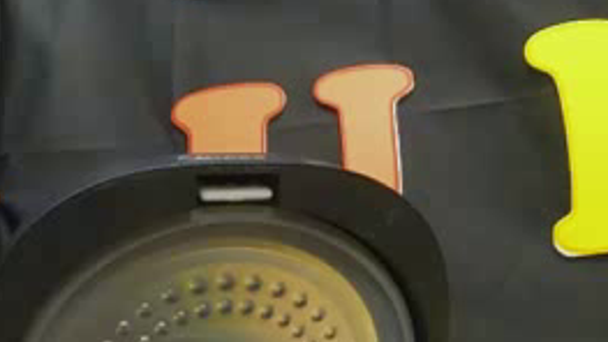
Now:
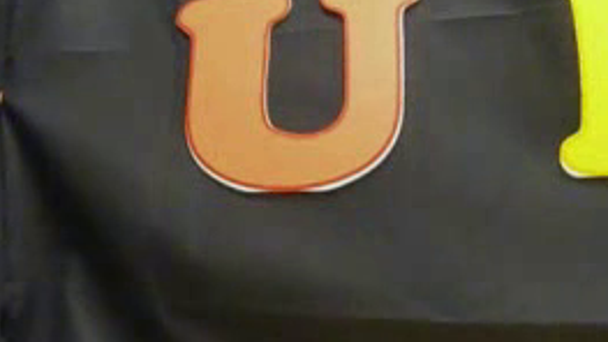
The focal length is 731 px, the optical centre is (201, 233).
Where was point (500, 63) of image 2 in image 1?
[492, 151]
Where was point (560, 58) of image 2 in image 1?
[549, 144]
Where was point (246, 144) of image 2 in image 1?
hidden
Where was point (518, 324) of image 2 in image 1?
out of view
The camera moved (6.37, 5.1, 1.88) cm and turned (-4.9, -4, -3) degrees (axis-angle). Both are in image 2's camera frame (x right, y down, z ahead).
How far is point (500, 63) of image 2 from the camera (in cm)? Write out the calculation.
Same point in image 1: (492, 151)
Lens distortion: too large to triangulate
Depth ≈ 67.7 cm
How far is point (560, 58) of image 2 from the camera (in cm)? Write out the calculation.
Same point in image 1: (549, 144)
Lens distortion: too large to triangulate
Depth ≈ 64.2 cm
